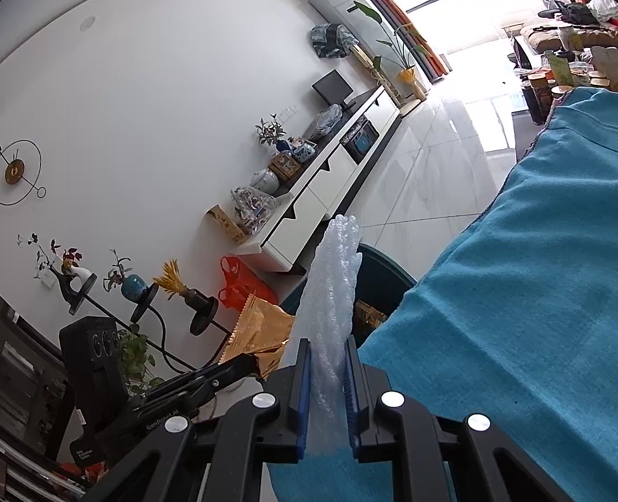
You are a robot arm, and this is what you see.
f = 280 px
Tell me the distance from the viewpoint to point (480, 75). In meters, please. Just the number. 2.14
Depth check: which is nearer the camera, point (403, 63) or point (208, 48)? point (208, 48)
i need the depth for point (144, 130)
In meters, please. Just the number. 1.47
